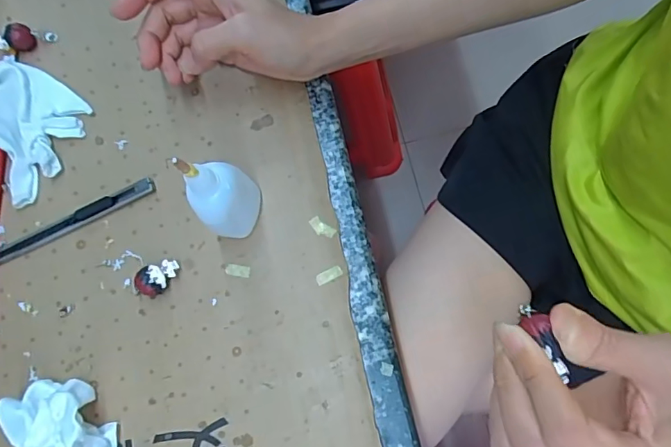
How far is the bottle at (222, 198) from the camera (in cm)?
31.6
